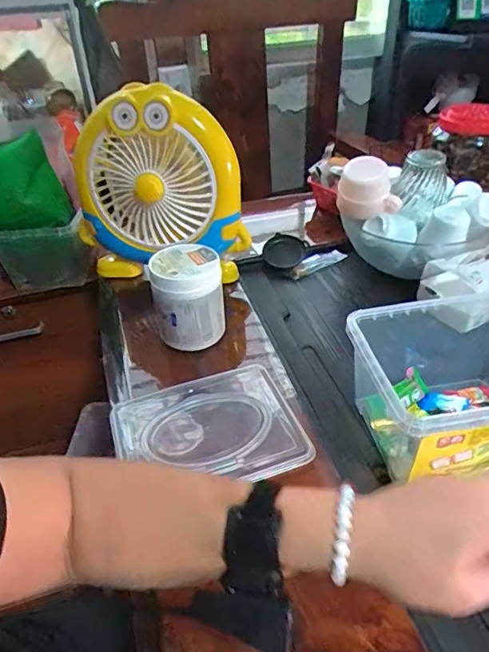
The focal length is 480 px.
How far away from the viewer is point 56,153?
0.919 metres

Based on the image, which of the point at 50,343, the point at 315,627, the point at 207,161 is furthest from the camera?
the point at 50,343

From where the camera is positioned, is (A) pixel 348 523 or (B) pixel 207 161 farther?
(B) pixel 207 161

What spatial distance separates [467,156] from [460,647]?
77.4 centimetres

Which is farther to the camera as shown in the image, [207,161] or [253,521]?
[207,161]

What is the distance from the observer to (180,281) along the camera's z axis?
22.00 inches

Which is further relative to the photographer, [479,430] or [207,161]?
[207,161]

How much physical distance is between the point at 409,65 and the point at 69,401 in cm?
150.4

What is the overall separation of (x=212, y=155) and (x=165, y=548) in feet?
1.795

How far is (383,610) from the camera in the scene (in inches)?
14.65

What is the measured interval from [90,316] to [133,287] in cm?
13.0

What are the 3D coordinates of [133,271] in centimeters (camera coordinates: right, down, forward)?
(-17.7, -8.7, 76.7)

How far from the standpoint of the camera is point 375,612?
372 mm

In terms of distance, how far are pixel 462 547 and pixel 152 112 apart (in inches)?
22.87

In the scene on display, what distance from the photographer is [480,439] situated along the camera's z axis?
427 mm

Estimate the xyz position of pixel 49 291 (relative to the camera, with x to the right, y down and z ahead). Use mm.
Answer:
(-348, -62, 854)

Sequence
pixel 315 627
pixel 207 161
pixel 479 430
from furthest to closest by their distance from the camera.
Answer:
1. pixel 207 161
2. pixel 479 430
3. pixel 315 627

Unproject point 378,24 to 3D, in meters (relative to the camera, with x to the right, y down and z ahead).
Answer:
(0.427, -0.963, 1.532)

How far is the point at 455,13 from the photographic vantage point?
1363 mm

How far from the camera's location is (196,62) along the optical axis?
4.877 feet

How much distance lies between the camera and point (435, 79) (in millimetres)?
1576

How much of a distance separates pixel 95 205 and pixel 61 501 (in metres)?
0.474

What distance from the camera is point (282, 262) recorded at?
0.814 meters
